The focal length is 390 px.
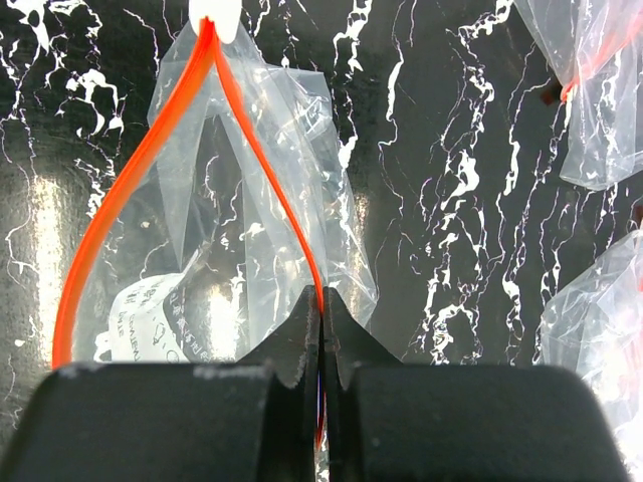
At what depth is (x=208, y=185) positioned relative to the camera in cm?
30.3

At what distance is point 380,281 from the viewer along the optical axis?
1.217 ft

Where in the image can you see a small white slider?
(216,15)

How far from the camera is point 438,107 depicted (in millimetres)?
349

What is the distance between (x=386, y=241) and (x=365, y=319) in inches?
3.06

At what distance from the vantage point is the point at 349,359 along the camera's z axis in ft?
0.270

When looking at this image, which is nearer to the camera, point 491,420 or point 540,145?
point 491,420

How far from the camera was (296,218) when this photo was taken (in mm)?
332

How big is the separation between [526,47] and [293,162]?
0.247 metres

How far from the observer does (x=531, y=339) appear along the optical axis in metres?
0.452

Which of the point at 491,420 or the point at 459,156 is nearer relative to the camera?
the point at 491,420

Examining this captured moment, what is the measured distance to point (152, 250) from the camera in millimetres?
302

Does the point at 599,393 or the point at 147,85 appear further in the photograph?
the point at 599,393

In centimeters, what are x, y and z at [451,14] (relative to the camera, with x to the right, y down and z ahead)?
(10.8, -19.7, 33.3)

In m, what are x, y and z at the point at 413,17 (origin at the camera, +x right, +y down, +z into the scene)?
(0.073, -0.189, 0.323)

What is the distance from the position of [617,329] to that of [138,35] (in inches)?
20.45

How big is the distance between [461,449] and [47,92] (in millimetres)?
323

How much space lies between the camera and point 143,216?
294 mm
